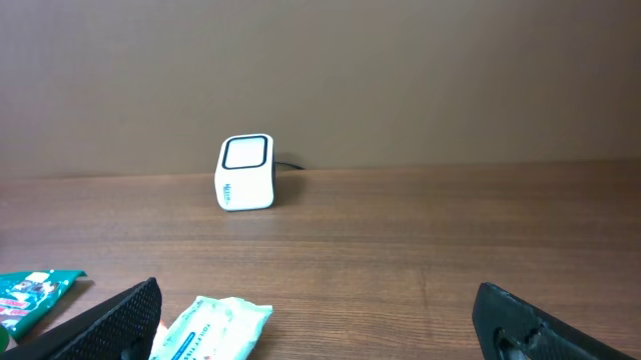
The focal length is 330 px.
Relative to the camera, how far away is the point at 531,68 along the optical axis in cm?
52.4

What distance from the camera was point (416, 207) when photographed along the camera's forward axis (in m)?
0.489

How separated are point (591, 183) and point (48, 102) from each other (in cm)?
98.6

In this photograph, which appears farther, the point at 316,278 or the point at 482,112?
the point at 482,112

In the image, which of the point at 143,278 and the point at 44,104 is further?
the point at 44,104

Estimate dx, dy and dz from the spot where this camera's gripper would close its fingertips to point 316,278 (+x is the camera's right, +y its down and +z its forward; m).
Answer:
(0.000, 0.078, 0.274)

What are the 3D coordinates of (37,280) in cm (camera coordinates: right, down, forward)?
(-32.5, 11.8, 37.3)

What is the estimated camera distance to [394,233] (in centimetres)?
43.3

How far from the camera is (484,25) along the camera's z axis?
505 mm

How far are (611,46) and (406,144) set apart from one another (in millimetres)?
339

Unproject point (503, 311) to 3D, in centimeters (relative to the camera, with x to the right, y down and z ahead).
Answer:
(4.6, 3.3, 8.0)

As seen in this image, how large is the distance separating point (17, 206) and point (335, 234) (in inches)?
23.71

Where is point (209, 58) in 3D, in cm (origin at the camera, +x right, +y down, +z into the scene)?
(-18.9, -21.2, 56.8)

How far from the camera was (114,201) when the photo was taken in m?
0.587

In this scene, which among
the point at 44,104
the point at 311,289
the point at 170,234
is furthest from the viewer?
the point at 44,104

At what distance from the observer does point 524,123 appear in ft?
1.852

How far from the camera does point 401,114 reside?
580 millimetres

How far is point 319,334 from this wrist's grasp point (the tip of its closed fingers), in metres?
0.234

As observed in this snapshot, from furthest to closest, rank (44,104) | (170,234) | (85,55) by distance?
(44,104) → (85,55) → (170,234)

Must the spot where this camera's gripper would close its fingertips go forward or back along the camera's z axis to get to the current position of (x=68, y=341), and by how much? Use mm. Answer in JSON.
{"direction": "back", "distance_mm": 34}

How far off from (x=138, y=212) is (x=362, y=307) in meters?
0.412

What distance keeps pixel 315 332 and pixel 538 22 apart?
549 mm

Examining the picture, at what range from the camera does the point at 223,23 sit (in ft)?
1.775

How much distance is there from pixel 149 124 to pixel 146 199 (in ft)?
0.508

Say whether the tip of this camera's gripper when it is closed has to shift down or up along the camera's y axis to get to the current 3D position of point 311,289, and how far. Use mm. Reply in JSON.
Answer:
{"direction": "down", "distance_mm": 86}

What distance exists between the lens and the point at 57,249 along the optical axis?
1.514 feet

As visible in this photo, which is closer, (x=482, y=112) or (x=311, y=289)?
(x=311, y=289)
